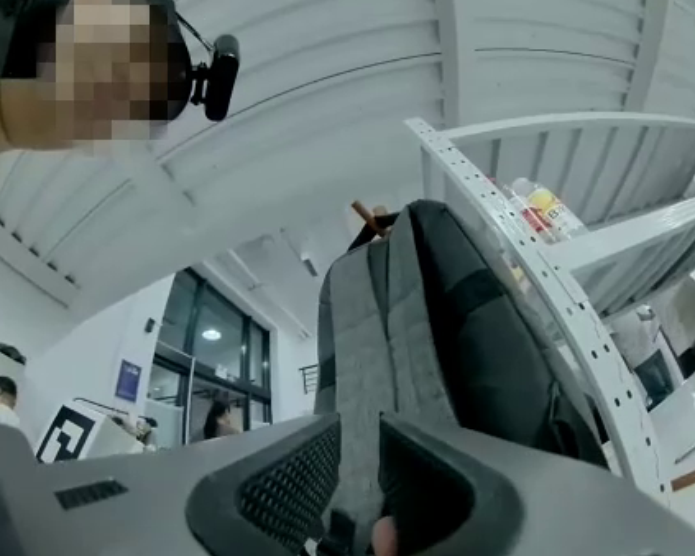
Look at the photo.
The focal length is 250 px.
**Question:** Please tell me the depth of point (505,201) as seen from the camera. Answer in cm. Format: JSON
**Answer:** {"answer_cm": 36.3}

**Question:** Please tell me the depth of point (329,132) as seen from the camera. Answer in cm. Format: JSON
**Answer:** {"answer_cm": 143.3}

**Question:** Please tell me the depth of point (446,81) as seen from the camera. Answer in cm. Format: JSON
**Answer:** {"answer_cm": 121.5}

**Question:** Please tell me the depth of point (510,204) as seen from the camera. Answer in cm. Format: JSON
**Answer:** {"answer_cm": 35.6}

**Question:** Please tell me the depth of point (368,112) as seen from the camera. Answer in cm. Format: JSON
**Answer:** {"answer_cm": 137.0}

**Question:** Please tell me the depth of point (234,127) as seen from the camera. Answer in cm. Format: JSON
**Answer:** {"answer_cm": 131.5}

